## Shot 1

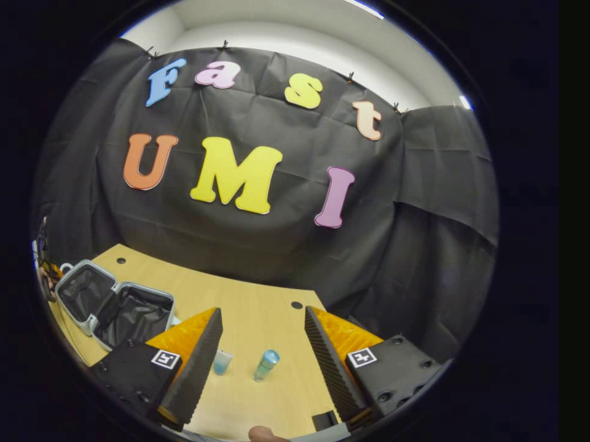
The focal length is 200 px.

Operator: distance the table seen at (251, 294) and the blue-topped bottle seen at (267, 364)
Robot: 46.9 centimeters
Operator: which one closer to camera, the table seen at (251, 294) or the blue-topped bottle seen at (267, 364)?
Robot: the blue-topped bottle
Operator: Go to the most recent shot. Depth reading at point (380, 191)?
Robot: 95.5 centimeters
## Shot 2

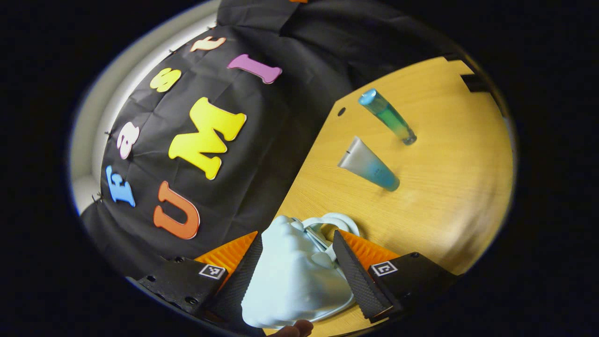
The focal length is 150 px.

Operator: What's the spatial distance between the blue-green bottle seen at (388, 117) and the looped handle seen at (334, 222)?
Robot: 21.9 centimeters
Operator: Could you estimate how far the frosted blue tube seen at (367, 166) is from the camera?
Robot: 19.3 centimeters
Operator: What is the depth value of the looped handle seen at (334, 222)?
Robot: 22.7 centimeters
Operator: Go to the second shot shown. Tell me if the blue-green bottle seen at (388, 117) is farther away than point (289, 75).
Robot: no
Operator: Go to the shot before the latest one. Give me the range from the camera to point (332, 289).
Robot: 95.7 centimeters
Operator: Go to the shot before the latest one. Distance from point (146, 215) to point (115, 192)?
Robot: 23.7 centimeters
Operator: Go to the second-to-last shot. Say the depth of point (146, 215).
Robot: 67.2 centimeters
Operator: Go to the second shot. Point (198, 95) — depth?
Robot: 54.3 centimeters
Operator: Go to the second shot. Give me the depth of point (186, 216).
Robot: 55.3 centimeters
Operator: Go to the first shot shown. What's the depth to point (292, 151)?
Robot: 78.9 centimeters
